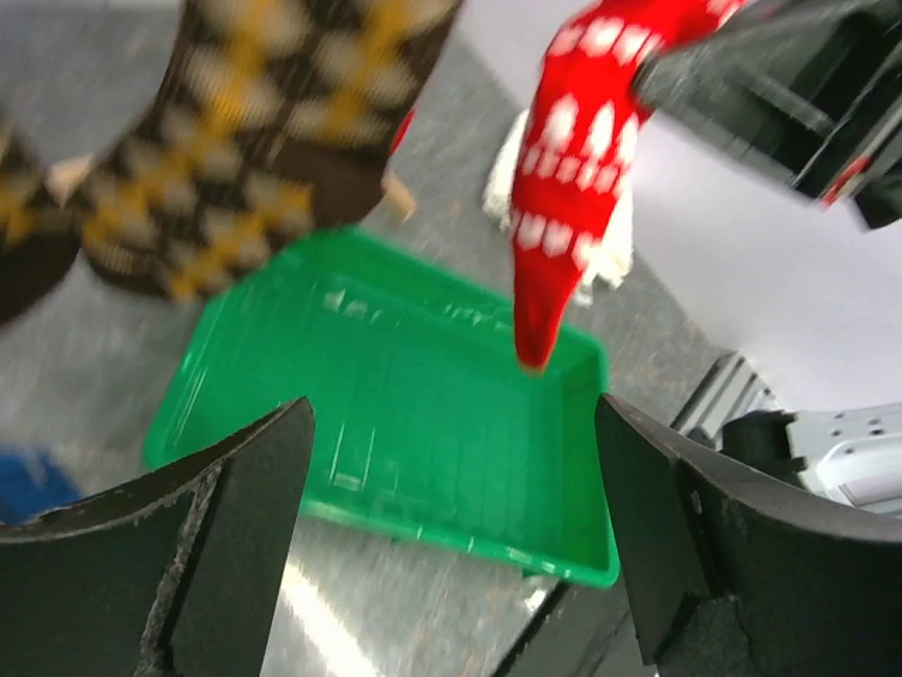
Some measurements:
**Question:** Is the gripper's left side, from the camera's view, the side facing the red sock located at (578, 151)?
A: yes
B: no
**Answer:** B: no

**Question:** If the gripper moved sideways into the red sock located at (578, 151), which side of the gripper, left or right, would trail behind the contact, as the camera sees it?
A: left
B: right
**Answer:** A: left

